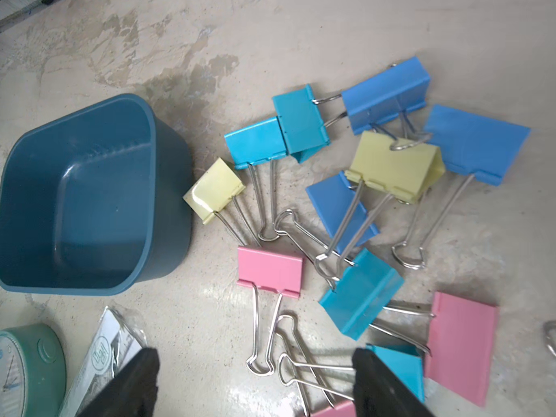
[request] how long is the thing, the yellow clip at column 219, row 185
[reply] Around 4.9 cm
[request] Does a 7 cm opening suffice to grasp the yellow clip at column 219, row 185 across its width? Yes or no?
[reply] Yes
[request] open gripper how much for the pink clip at column 271, row 271?
[reply] Around 3.1 cm
